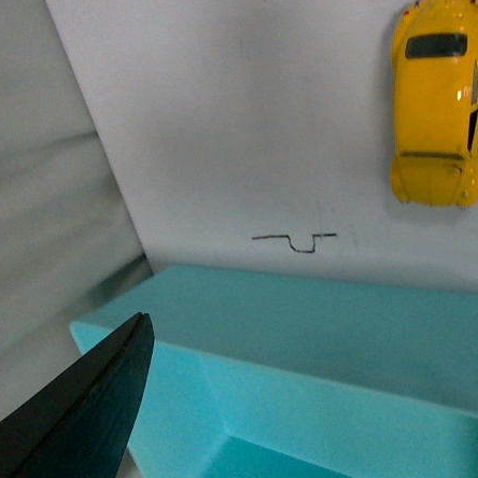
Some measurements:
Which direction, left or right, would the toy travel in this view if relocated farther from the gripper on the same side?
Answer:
right
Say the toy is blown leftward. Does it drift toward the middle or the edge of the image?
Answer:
the middle
